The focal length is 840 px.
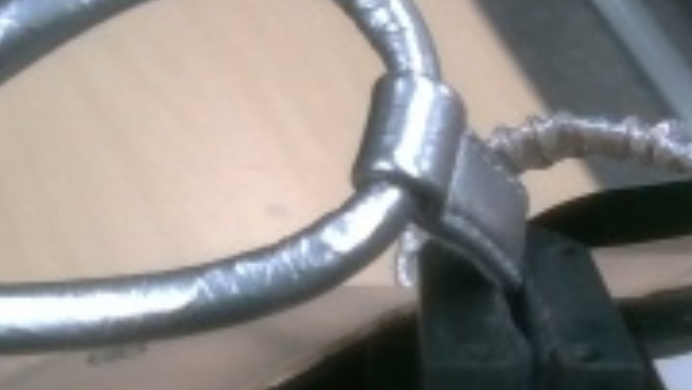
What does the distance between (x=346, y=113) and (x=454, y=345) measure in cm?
48.3

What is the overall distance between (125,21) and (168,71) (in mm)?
49

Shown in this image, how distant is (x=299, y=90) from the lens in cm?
56.3

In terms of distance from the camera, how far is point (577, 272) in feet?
0.32

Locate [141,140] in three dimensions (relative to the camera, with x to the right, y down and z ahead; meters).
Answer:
(-0.123, -0.032, 0.526)

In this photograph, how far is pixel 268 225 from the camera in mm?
509

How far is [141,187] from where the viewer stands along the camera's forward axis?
20.07 inches

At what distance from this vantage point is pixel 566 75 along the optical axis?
4.574 feet

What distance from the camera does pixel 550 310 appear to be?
8.7 centimetres

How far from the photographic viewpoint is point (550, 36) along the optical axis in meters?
1.43

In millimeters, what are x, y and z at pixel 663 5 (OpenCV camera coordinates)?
(594, -353, 1541)

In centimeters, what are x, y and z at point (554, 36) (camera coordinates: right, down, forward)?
(36.0, -27.1, 143.2)

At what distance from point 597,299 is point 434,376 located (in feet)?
0.07

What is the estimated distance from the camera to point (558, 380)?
77 millimetres

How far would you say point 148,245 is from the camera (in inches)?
19.34
